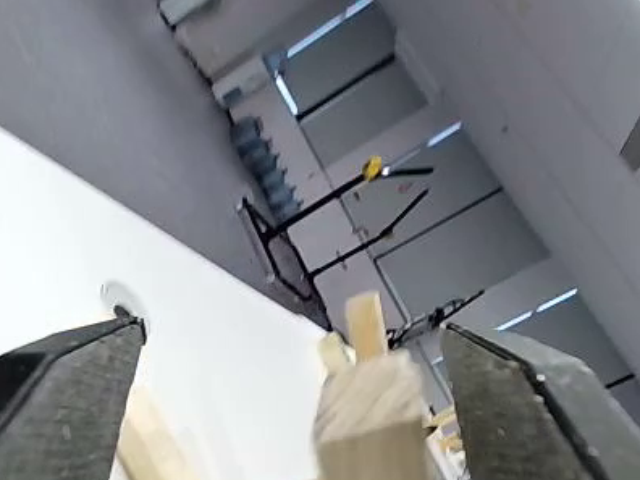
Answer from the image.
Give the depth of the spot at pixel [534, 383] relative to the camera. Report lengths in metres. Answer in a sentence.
In this image, the depth of the spot at pixel [534, 383] is roughly 0.065 m.

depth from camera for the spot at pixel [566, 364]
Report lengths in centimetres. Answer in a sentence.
The camera sees the spot at pixel [566, 364] at a depth of 7.0 cm.

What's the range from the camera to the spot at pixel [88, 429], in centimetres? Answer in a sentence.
The camera is separated from the spot at pixel [88, 429] by 7.5 cm.

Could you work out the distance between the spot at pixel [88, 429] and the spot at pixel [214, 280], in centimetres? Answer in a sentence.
The segment joining the spot at pixel [88, 429] and the spot at pixel [214, 280] has a length of 61.0 cm.

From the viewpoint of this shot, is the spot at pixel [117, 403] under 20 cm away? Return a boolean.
true

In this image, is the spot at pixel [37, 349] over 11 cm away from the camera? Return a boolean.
false

